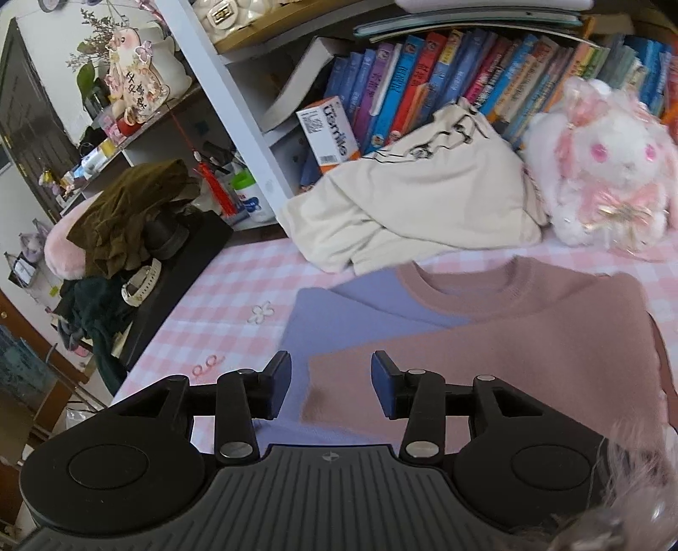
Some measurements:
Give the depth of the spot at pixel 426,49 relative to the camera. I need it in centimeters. 31.3 cm
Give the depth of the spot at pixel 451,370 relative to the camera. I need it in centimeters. 23.2 cm
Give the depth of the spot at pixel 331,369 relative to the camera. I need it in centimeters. 27.1 cm
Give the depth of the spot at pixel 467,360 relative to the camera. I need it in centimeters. 23.3 cm
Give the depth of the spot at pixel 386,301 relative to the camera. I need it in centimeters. 31.2 cm
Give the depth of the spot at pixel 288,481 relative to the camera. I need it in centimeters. 4.8 cm
